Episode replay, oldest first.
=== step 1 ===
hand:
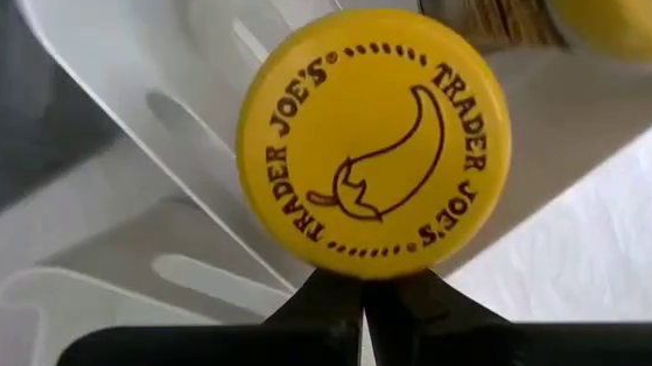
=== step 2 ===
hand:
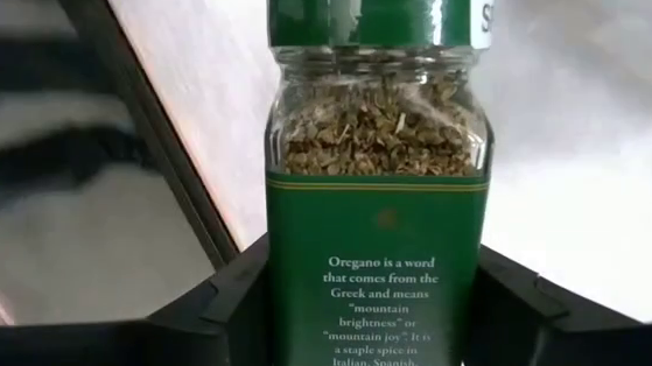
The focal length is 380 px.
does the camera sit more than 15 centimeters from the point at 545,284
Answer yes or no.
No
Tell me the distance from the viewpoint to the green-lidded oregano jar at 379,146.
Around 7.0 centimeters
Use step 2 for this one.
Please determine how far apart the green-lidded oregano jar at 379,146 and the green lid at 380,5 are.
Around 2.4 centimeters
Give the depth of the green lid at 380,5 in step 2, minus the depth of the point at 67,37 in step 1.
-3.5 centimeters
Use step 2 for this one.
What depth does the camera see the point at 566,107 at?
Around 18.4 centimeters
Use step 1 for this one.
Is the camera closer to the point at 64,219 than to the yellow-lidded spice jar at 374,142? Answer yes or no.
No
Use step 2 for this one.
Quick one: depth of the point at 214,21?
Around 20.1 centimeters
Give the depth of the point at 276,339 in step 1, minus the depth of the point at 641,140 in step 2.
-14.8 centimeters
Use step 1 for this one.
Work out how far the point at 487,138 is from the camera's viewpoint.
Around 6.6 centimeters
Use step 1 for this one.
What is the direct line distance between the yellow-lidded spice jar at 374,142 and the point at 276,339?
Around 4.1 centimeters
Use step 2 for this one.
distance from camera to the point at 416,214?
Around 7.2 centimeters
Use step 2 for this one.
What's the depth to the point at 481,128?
Around 7.3 centimeters
